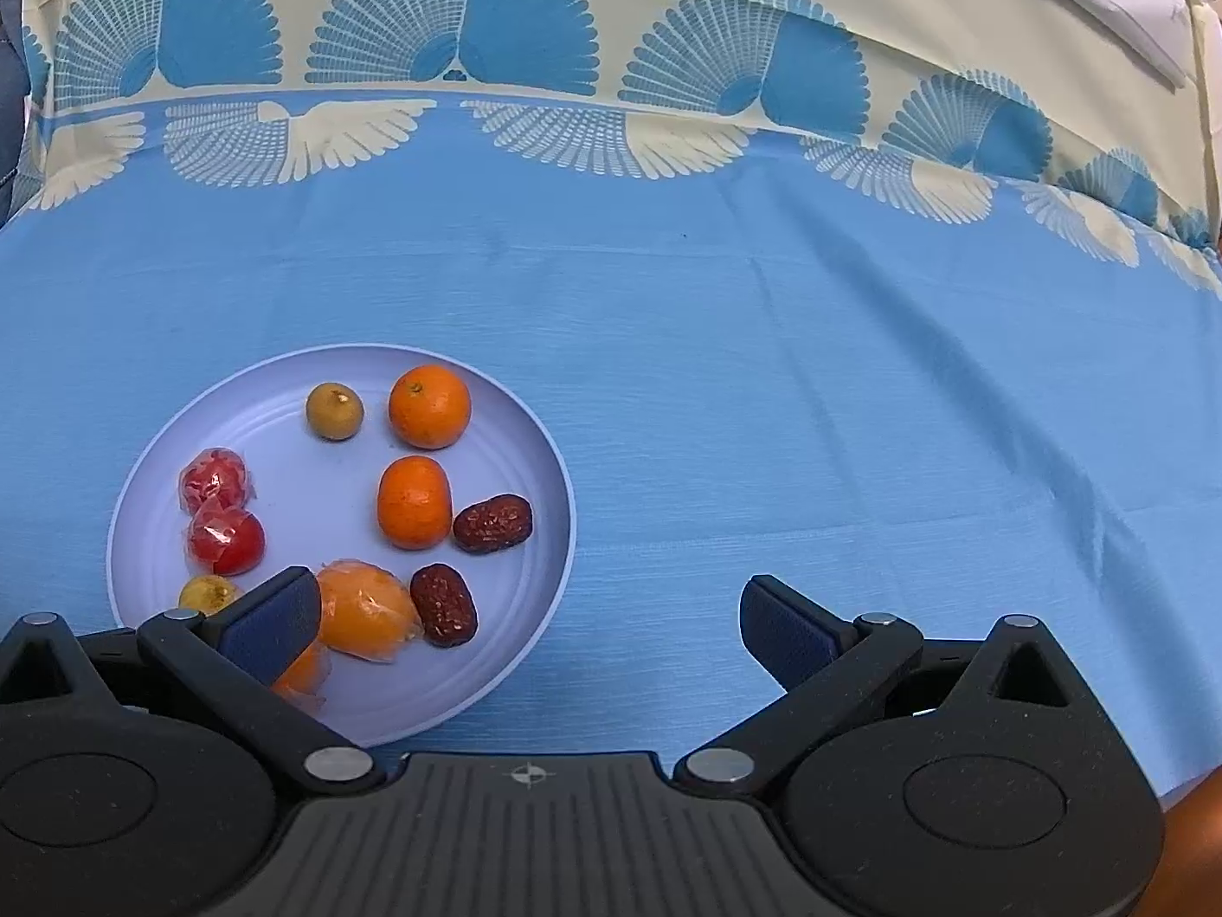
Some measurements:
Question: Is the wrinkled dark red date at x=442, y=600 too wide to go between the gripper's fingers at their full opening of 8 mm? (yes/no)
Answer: Yes

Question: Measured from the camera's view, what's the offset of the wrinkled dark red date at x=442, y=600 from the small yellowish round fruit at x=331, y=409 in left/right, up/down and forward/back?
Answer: Right 59 mm / down 72 mm / back 56 mm

